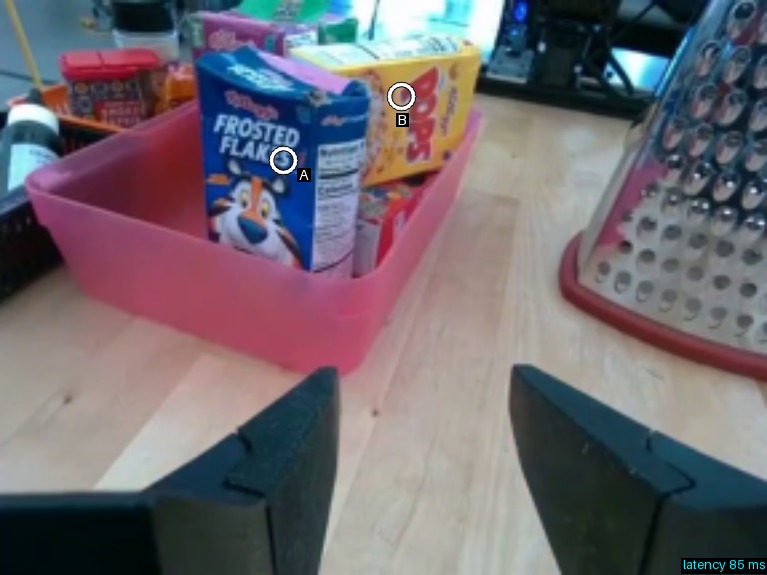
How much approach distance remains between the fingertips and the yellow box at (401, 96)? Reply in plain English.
Something like 22.7cm.

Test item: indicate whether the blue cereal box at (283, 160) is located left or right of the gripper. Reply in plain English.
I'm going with left.

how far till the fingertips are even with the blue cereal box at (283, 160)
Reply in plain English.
Approximately 14.5cm.

